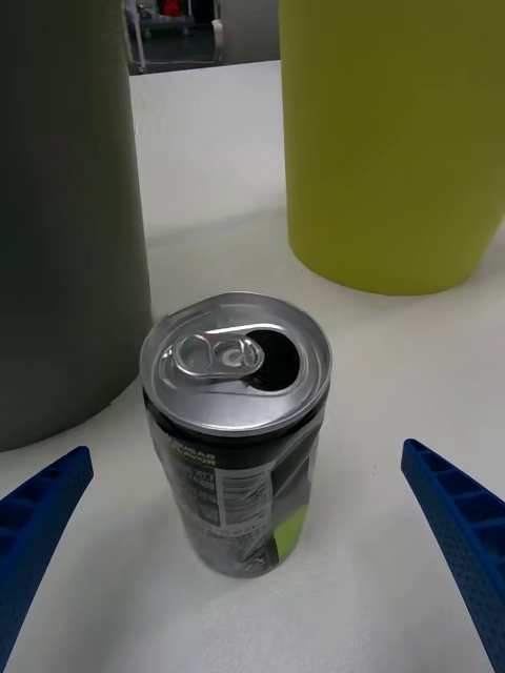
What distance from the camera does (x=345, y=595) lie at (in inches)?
6.29

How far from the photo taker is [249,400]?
10.3 cm

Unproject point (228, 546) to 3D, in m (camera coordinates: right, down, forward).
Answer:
(-0.008, 0.070, 0.140)

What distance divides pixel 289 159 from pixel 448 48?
4.71 inches

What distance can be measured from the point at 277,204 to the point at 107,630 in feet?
1.164

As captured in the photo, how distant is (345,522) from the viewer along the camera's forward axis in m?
0.180

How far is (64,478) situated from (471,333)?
0.814 feet

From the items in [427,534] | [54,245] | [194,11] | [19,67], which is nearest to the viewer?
[19,67]

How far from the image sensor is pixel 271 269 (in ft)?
1.055

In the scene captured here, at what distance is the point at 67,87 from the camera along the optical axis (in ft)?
0.434

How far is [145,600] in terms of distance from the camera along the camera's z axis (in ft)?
0.523

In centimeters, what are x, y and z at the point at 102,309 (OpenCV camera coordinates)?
(-7.0, -1.4, 19.3)

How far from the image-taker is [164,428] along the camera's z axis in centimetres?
10.4

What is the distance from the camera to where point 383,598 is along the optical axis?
0.521 feet

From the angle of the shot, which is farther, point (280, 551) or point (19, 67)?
point (280, 551)

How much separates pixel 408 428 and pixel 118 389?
6.23 inches

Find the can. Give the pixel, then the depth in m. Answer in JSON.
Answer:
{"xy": [237, 442], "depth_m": 0.097}

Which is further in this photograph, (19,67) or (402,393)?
(402,393)
